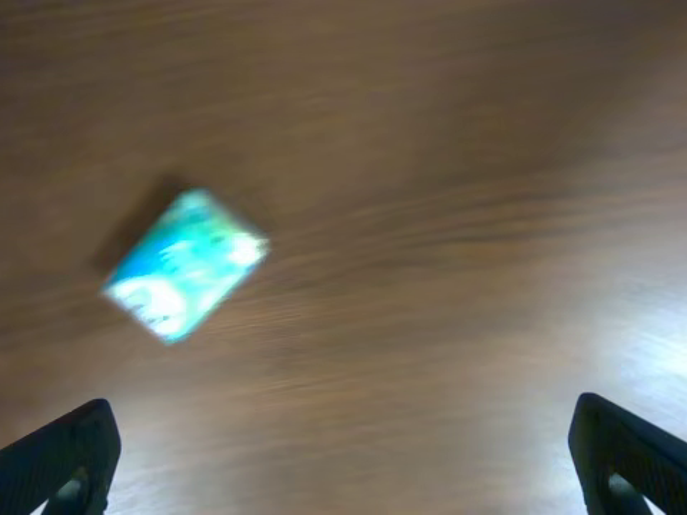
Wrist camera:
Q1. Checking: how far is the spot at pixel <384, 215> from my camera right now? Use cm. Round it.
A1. 28cm

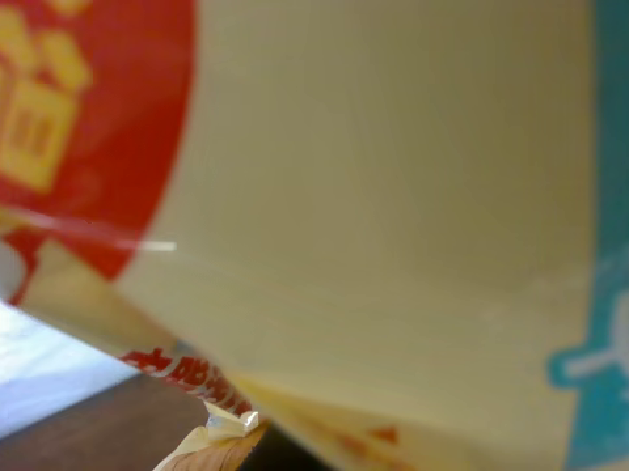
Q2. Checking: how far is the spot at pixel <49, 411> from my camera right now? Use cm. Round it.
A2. 42cm

